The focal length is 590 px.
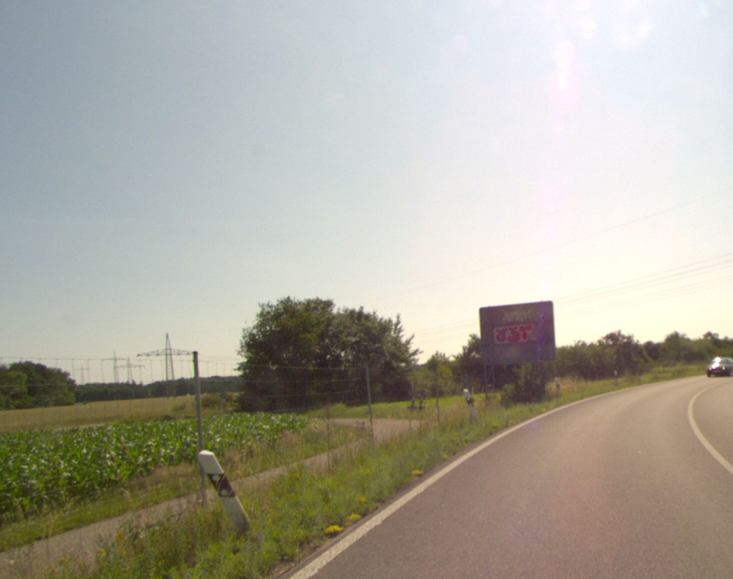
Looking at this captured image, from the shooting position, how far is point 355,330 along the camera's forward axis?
50113 millimetres

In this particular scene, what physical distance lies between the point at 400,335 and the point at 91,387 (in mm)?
49148

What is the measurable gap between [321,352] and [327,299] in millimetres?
7407

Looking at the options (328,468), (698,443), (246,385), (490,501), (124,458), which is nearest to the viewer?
(490,501)

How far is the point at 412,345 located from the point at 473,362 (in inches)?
537

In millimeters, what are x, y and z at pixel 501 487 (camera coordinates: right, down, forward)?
(1812, 2678, 7656)

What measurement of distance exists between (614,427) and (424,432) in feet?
15.6

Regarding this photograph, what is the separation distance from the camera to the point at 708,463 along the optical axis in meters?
8.26

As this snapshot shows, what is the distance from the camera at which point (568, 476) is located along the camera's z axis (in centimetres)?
808

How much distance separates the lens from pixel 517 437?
41.8 ft

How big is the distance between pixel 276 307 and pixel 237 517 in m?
44.4

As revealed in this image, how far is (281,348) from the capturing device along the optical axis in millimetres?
46941

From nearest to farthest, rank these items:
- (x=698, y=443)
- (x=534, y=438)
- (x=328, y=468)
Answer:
(x=328, y=468)
(x=698, y=443)
(x=534, y=438)

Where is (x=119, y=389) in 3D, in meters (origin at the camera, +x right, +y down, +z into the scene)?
(-2.08, 0.92, 6.00)

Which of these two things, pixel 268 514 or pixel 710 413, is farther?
pixel 710 413

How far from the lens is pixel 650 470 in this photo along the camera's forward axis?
8.05m

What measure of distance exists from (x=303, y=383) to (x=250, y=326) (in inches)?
225

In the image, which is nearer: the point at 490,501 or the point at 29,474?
the point at 490,501

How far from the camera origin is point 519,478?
26.7 ft

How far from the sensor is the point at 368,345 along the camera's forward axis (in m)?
50.2

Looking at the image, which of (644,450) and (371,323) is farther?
(371,323)

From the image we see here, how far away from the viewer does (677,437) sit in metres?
11.0

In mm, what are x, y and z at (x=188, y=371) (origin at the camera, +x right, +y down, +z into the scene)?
(-1744, 884, 6878)
